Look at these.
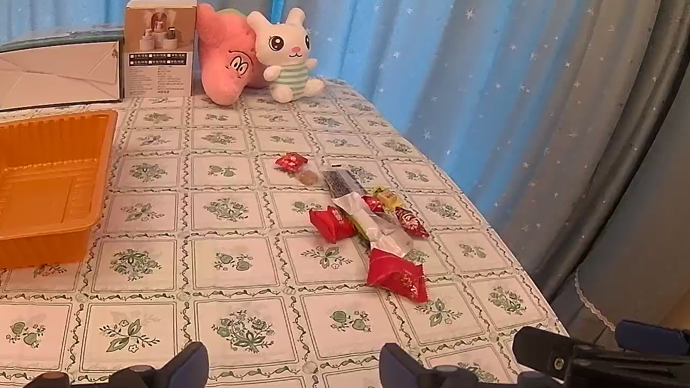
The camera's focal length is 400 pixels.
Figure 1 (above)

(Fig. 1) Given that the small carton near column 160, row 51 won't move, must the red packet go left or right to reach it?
left
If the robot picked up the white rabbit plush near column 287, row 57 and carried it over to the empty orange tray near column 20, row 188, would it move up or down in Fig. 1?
down
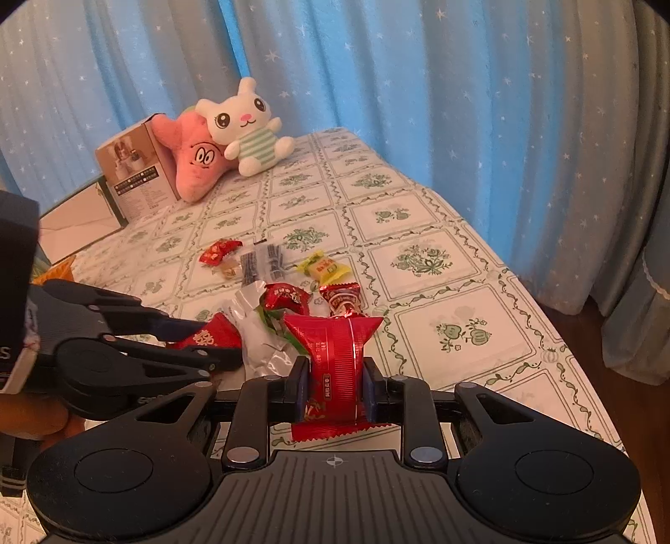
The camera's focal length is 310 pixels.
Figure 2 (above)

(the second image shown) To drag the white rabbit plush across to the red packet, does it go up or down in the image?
down
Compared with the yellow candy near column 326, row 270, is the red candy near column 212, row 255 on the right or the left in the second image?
left
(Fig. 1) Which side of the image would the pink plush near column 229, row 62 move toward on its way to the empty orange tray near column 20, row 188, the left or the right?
left
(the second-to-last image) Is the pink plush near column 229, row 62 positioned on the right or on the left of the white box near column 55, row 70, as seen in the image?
right
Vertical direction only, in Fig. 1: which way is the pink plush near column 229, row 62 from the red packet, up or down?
up
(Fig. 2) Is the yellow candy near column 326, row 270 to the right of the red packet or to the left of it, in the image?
right
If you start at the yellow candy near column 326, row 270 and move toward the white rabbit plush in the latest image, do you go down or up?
up
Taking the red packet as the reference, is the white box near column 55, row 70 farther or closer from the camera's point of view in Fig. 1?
farther
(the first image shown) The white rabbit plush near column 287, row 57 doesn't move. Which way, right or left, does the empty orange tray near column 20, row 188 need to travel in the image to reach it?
right
